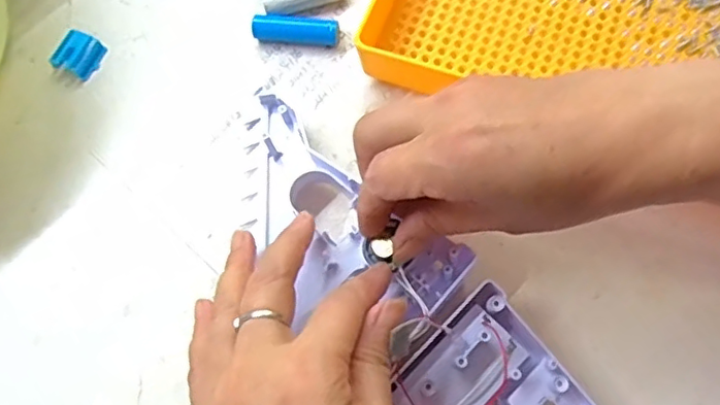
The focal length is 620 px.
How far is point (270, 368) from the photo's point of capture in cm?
21.9

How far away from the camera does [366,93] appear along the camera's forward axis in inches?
13.81

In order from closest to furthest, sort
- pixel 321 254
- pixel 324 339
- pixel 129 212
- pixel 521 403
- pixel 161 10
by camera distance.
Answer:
pixel 324 339 → pixel 521 403 → pixel 321 254 → pixel 129 212 → pixel 161 10

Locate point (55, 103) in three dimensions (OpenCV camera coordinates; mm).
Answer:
(-177, -58, 366)

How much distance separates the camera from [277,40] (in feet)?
1.191

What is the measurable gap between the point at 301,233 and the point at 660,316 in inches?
7.14

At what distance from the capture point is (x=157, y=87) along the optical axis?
365 mm

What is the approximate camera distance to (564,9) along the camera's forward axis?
34.1 cm

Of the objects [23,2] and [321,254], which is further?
[23,2]

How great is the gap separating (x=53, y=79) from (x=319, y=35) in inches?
6.26

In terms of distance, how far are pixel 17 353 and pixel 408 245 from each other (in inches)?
8.27

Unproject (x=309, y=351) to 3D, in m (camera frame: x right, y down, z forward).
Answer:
(-0.018, 0.053, 0.221)

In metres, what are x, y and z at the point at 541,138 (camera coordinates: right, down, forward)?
(0.065, -0.023, 0.221)

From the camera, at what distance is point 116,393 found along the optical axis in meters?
0.313

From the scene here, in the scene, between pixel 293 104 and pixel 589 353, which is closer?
pixel 589 353

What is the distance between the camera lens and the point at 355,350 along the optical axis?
240mm

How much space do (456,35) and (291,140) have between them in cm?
10.9

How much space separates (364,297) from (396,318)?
0.016 metres

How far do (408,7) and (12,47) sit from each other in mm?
237

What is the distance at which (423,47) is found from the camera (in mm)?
345

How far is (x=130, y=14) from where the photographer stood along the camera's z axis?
0.381 meters

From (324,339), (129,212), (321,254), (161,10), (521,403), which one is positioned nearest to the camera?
(324,339)

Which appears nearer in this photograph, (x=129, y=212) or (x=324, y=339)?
(x=324, y=339)
